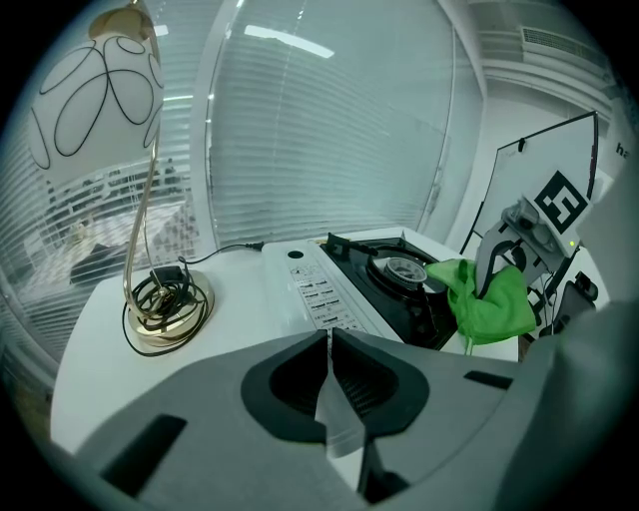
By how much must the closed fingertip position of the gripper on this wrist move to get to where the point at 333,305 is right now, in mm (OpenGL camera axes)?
(2, 4, -31)

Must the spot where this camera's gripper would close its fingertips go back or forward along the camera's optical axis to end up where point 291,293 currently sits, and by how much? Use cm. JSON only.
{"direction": "forward", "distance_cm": 3.9}

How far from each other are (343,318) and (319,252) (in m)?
0.124

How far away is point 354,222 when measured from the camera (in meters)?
0.566

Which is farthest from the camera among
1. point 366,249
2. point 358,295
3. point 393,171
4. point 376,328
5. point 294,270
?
point 393,171

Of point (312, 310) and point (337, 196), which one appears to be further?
point (337, 196)

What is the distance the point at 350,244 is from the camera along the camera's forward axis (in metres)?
0.237

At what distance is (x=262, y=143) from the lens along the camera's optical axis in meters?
0.292

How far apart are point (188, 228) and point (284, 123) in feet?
1.090

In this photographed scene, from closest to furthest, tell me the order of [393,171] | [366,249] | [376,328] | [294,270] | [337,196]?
[376,328]
[294,270]
[366,249]
[337,196]
[393,171]

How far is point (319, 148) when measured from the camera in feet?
1.195

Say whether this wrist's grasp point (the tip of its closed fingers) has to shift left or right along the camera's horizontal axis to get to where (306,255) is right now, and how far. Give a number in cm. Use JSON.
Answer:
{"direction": "left", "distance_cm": 3.4}

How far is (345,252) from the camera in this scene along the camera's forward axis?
24.1 cm

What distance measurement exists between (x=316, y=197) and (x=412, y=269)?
0.335 meters

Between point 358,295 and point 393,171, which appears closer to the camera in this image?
point 358,295

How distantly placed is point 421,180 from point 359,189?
0.437m

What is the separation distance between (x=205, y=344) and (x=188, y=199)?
28.7 centimetres

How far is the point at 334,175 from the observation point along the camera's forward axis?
42.9 cm

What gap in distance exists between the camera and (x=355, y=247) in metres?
0.234

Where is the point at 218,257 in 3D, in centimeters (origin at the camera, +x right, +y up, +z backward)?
(-25.4, -0.7, -31.9)

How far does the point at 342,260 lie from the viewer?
0.221m

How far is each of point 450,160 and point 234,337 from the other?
130.0cm

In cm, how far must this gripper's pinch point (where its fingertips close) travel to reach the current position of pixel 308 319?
2.6

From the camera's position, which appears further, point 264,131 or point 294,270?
point 264,131

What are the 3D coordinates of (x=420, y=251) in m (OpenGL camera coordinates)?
(0.198, 0.009, -0.278)

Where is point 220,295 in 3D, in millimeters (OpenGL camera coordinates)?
(-180, -71, -227)

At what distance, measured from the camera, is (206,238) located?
0.993 ft
